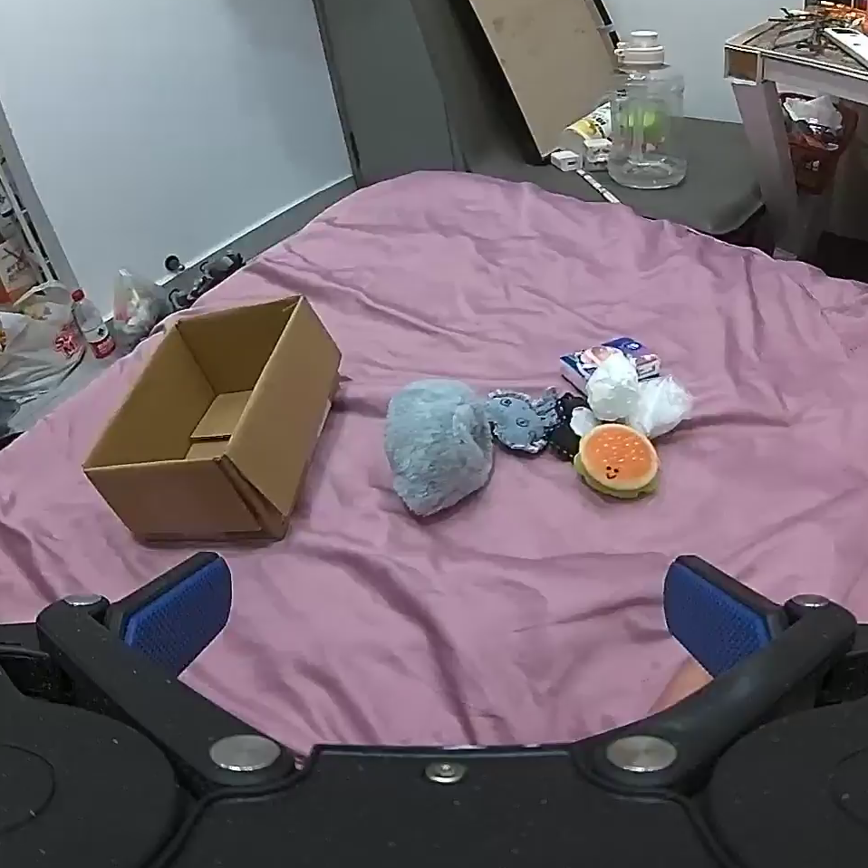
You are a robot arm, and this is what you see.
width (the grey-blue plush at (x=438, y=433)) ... 7.6 cm.
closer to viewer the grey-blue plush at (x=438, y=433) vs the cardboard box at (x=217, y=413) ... The grey-blue plush.
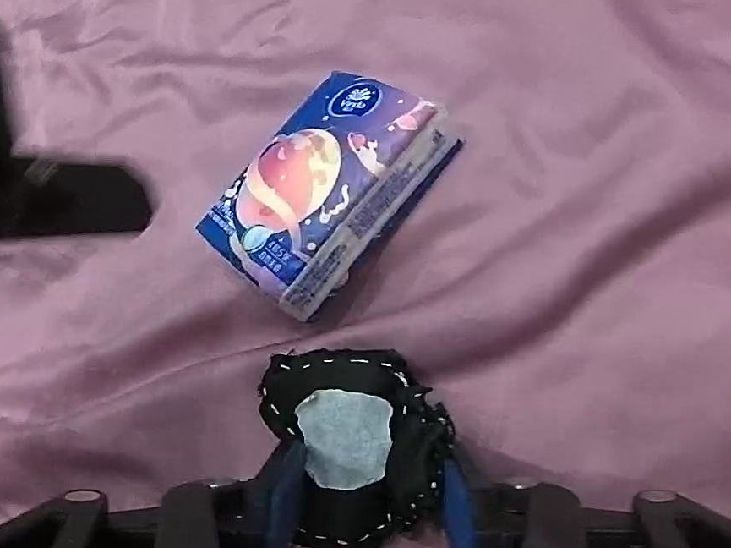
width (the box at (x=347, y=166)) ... 6.8 cm.
